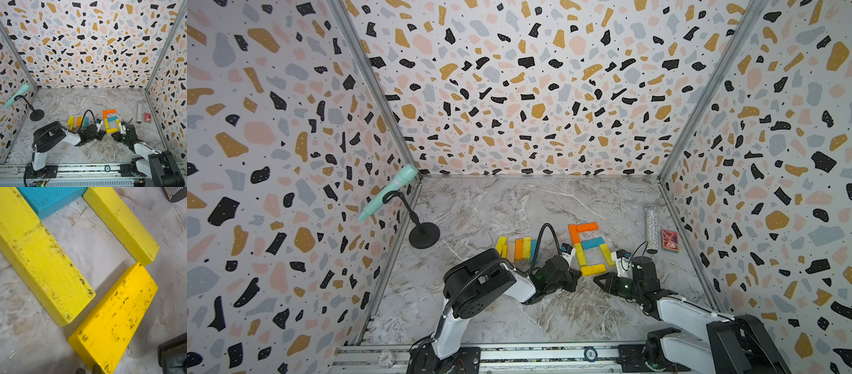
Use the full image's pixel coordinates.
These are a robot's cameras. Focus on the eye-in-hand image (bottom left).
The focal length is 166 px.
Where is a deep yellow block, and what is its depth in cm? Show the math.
Position in the image: (114, 321)
Endpoints: (99, 302), (134, 333)
Apparent size = sqrt((134 - 99)^2 + (333 - 302)^2) = 47 px
Real size ≈ 3.2 cm
Depth = focal length * real size / apparent size = 166 * 3.2 / 47 = 11.3 cm
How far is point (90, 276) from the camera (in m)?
0.132
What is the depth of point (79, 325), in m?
0.112
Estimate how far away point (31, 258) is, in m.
0.094
